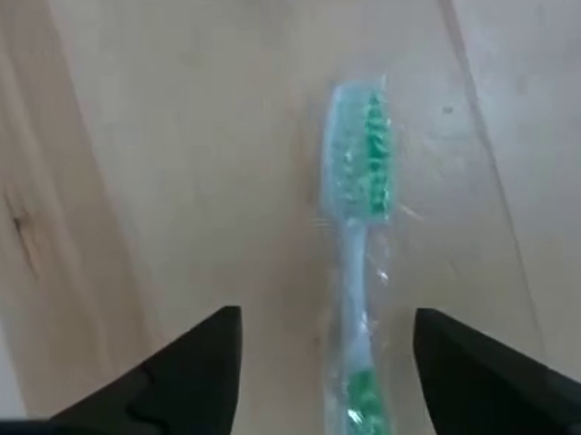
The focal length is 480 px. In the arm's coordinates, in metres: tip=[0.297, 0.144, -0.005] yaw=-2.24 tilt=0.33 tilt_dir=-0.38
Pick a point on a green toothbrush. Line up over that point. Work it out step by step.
Green toothbrush: at (359, 273)
Spot straight below the gripper: (329, 318)
Gap right in the picture ≈ 0.007 m
Gap up in the picture ≈ 0.012 m
Picture right, in the arm's axes = (cos(yaw), sin(yaw)) = (cos(-2.24), sin(-2.24)) = (-0.620, -0.784)
Picture up, in the arm's axes = (-sin(yaw), cos(yaw)) = (0.784, -0.620)
Move = gap right × picture right + gap up × picture up = 0.007 × (-0.620, -0.784) + 0.012 × (0.784, -0.620) = (0.005, -0.013) m
Target = tip + move = (0.297, 0.144) + (0.005, -0.013) = (0.302, 0.131) m
Distance to move = √(0.005² + (-0.013)²) = 0.014 m
Lined up before moving (within 0.02 m)? 0.014 < 0.02, so yes
